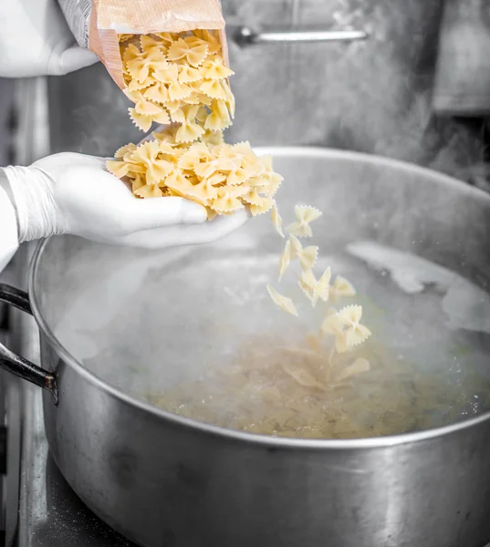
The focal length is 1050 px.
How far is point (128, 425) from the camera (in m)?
0.633
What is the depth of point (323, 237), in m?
1.032
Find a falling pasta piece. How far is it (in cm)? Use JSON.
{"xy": [285, 259], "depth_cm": 83.8}
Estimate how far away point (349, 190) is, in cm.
97.8
